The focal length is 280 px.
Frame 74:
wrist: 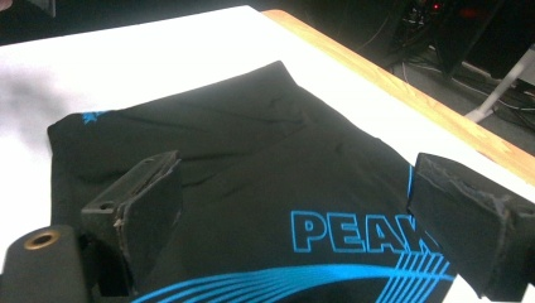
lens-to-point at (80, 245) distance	59 millimeters
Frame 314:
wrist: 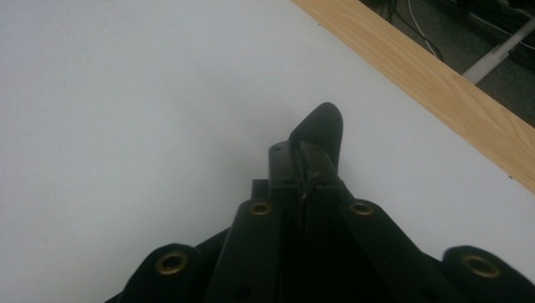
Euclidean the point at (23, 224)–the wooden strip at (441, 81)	347 millimeters
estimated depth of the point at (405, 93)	229 millimeters
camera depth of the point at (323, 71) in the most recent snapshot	228 millimeters
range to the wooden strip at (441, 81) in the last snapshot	274 millimeters
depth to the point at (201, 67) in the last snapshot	211 millimeters
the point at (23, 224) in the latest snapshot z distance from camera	143 millimeters
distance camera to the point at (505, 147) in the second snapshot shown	245 millimeters
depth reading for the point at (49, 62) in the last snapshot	194 millimeters
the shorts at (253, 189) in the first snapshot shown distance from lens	273 millimeters
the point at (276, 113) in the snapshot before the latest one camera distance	362 millimeters
